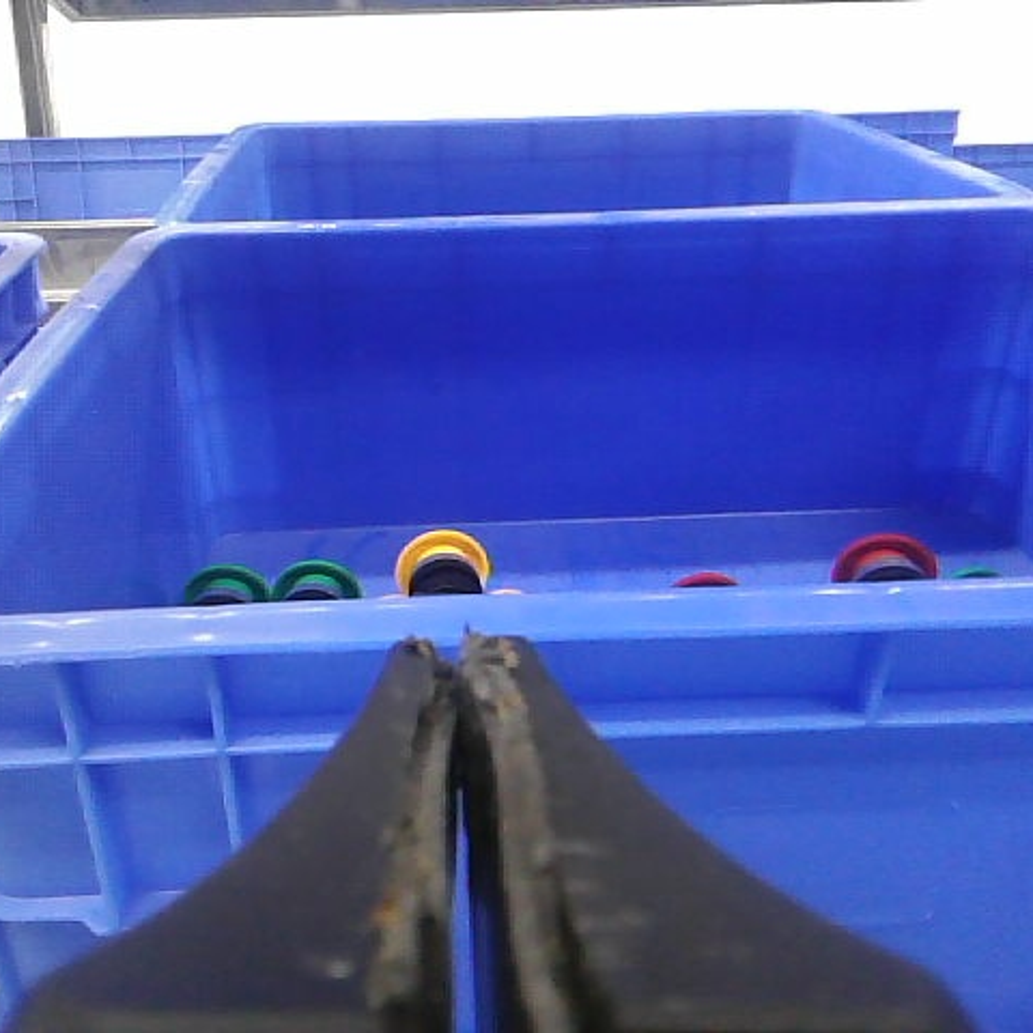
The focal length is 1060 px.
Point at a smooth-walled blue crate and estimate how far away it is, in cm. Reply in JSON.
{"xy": [338, 171], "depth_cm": 75.9}
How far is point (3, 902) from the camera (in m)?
0.238
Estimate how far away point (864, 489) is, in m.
0.550
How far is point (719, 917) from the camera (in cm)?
6.2
